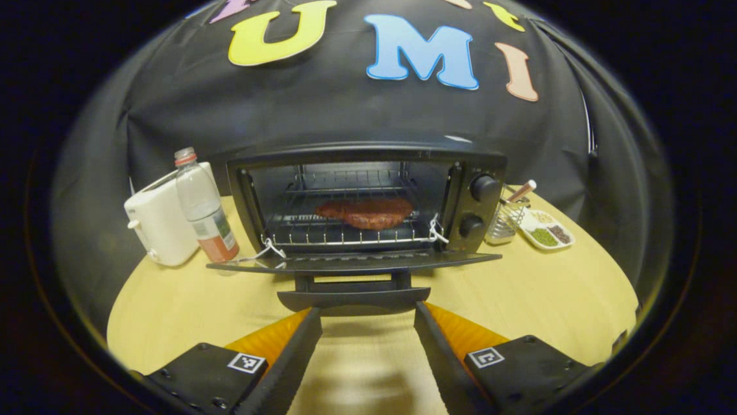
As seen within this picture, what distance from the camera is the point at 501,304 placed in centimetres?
20.9

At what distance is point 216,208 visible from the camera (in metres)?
0.251

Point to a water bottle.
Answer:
(204, 207)

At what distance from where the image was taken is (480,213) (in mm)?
223

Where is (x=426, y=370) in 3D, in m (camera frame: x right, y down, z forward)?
(0.062, 0.184, 0.140)

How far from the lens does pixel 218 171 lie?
53.4 centimetres

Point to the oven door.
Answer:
(353, 263)

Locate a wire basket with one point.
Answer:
[504, 219]

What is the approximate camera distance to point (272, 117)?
0.493 m

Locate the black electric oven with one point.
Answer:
(366, 201)

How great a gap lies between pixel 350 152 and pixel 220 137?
0.565 meters

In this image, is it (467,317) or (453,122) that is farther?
(453,122)

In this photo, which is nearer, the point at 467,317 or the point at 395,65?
the point at 467,317

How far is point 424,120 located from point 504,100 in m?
0.356

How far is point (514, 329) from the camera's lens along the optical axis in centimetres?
16.6

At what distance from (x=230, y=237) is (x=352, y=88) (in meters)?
0.510

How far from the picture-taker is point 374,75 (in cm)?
47.1

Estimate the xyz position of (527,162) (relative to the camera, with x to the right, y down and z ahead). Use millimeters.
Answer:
(664, -224, 662)

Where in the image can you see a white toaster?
(159, 223)

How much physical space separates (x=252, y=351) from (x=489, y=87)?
2.792ft

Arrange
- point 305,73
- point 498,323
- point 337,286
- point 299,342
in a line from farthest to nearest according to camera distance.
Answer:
point 305,73
point 498,323
point 337,286
point 299,342

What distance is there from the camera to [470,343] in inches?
2.94

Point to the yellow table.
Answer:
(547, 292)
